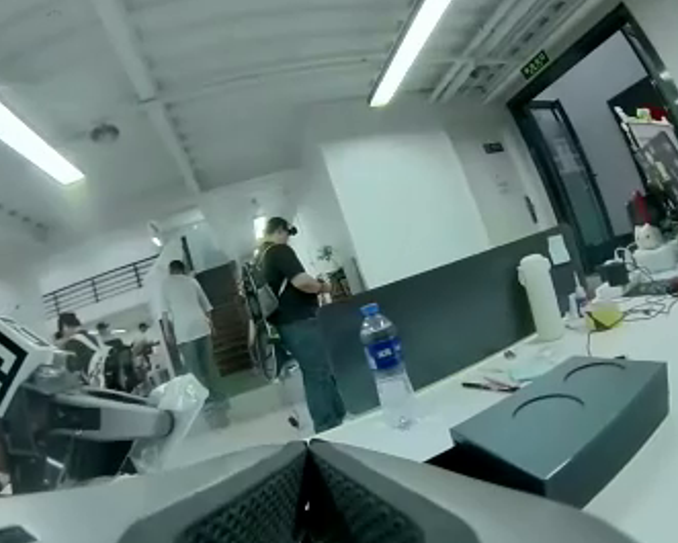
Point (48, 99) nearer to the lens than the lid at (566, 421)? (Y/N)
N
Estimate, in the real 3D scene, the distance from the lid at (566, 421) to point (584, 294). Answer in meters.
0.657 m
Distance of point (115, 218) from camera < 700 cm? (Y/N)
Y
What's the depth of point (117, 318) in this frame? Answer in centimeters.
314.5 cm
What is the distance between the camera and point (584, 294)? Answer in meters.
0.744 m
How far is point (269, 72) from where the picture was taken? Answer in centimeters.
217.6 cm
